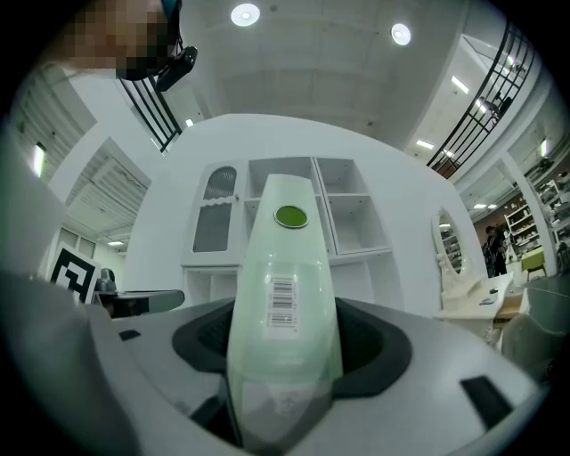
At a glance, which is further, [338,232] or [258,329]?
[338,232]

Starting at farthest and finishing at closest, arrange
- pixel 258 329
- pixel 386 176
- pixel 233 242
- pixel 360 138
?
pixel 360 138 → pixel 386 176 → pixel 233 242 → pixel 258 329

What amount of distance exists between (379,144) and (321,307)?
1942 mm

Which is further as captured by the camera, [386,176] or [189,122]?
[189,122]

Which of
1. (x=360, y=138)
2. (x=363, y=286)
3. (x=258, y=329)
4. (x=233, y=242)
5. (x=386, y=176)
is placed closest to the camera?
(x=258, y=329)

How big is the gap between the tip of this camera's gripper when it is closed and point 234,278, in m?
0.708

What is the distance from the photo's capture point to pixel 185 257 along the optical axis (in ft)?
1.685

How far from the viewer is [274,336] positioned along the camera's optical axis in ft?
0.205

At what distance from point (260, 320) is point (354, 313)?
0.188 ft

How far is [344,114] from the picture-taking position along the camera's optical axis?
345.2cm

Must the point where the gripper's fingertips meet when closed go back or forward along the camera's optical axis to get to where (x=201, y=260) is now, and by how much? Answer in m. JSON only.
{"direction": "forward", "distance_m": 0.403}

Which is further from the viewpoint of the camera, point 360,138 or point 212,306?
point 360,138

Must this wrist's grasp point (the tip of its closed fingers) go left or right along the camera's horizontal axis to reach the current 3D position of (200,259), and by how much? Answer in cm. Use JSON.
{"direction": "left", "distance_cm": 36.5}

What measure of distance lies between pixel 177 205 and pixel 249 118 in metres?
1.552

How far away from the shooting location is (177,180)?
3.582ft

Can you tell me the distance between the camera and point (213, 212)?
24.05 inches

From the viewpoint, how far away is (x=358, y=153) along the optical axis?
1.174 m

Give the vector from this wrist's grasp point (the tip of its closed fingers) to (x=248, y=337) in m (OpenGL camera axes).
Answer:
(-0.015, -0.009, 0.044)

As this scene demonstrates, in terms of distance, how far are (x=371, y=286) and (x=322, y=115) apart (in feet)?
16.419

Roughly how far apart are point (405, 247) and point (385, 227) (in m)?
0.400

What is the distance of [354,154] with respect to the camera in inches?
45.87

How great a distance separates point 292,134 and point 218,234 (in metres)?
1.354

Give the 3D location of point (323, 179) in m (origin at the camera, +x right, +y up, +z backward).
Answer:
(0.260, 0.357, -0.920)

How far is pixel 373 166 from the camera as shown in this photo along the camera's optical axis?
3.611 feet

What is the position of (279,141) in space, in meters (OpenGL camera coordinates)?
(-0.087, 0.908, -1.245)

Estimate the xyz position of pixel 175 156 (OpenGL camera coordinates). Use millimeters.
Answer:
(-1418, 924, -1293)

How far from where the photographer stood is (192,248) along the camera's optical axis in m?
0.534
